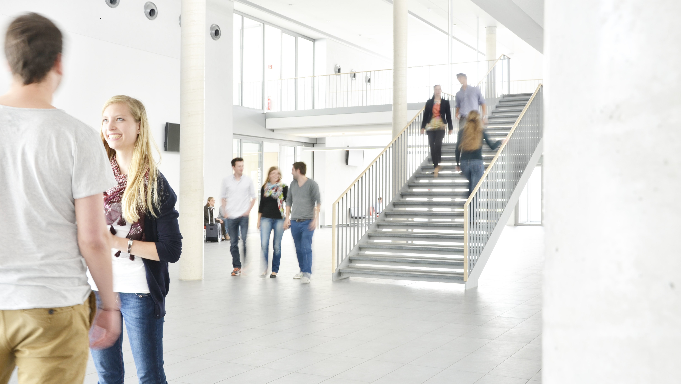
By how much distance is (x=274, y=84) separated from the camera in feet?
70.0

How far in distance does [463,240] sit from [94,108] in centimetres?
868

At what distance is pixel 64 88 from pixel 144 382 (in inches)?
435

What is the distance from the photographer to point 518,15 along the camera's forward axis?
10586mm

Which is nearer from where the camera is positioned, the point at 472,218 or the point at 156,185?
the point at 156,185

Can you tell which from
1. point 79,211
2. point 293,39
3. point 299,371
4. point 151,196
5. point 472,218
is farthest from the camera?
point 293,39

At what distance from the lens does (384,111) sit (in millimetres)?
17844

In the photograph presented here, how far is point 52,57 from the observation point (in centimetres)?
149

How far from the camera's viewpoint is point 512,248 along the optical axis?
14.4 m

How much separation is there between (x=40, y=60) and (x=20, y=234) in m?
0.43

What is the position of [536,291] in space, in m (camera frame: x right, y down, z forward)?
(2.59, 1.32, 7.70)

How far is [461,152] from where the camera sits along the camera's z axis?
31.4 feet

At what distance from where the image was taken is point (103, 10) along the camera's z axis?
12.8 meters

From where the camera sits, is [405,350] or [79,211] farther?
[405,350]

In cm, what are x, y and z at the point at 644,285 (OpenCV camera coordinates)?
(36, 11, 69)

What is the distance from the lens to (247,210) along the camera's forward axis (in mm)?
8344

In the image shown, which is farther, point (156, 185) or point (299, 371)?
point (299, 371)

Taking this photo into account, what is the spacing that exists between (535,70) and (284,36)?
11.7m

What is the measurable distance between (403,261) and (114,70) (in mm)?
8467

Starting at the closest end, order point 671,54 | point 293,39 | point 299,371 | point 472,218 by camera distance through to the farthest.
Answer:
point 671,54 → point 299,371 → point 472,218 → point 293,39

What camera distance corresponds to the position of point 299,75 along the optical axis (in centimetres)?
2272

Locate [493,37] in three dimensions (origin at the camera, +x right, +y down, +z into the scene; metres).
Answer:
(5.12, -5.17, 19.58)

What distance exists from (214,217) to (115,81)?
14.3ft
